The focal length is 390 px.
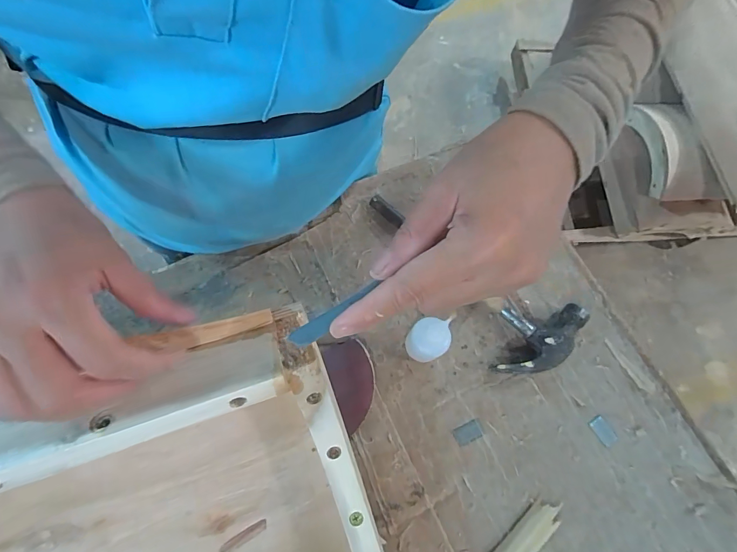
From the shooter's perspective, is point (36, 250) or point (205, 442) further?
point (205, 442)

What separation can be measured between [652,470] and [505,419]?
13.1cm

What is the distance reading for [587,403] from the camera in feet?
1.176

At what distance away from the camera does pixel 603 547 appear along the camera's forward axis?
1.043ft

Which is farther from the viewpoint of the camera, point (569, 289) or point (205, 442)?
point (569, 289)

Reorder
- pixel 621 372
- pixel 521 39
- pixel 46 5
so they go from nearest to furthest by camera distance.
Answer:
1. pixel 46 5
2. pixel 621 372
3. pixel 521 39

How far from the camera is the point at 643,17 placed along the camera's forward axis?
0.197 m

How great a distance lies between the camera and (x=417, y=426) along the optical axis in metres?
0.346

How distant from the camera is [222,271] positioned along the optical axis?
390mm

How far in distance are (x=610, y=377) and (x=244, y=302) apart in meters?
0.358

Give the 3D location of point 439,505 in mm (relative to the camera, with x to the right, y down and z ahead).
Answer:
(60, 194, 327)

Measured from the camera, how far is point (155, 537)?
0.289m

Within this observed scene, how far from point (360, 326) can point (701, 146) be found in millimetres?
1241

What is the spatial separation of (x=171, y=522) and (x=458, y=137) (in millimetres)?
1437

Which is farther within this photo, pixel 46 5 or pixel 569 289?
pixel 569 289

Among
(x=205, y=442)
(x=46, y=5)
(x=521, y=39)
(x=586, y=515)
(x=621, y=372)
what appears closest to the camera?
(x=46, y=5)

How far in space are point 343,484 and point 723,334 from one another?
61.57 inches

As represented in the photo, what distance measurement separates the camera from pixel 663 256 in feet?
4.283

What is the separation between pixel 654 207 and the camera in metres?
1.096

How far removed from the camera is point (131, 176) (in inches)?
11.05

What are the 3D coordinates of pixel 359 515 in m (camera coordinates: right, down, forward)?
(-0.007, 0.168, 0.271)

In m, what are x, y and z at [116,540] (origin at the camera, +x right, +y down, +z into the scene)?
(-0.185, 0.195, 0.284)

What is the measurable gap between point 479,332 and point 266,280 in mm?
216
